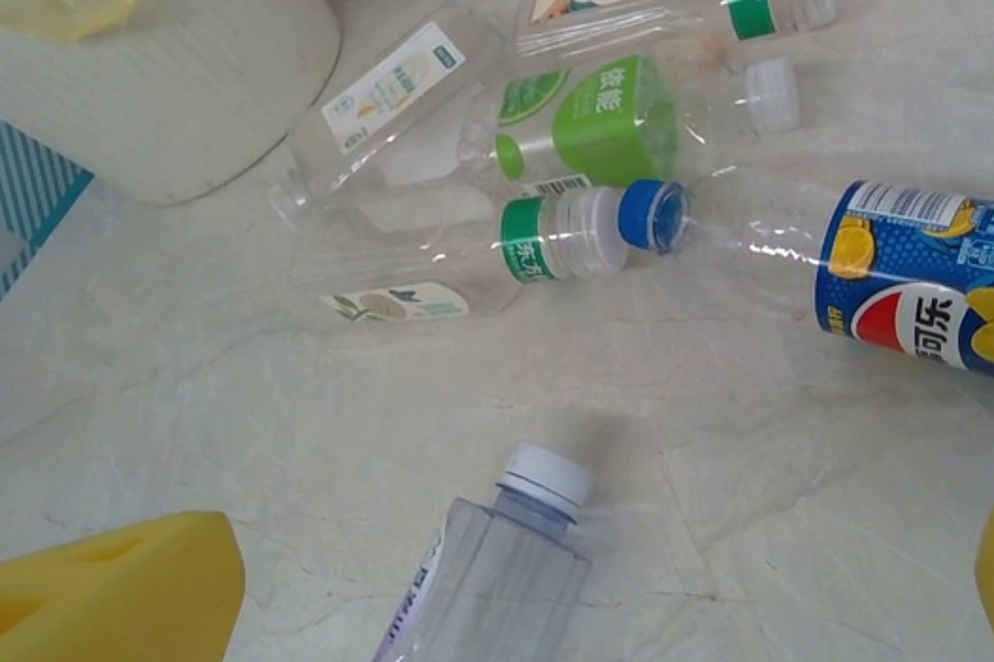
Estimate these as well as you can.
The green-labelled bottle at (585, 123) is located 263 millimeters from the end effector's fingertips.
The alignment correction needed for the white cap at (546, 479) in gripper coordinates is 20 millimeters left and 113 millimeters down.
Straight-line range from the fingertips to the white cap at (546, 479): 177 millimeters.
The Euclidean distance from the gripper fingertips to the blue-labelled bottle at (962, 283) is 174 millimeters.
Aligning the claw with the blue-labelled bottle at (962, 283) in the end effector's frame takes 110 millimeters right and 31 millimeters down.
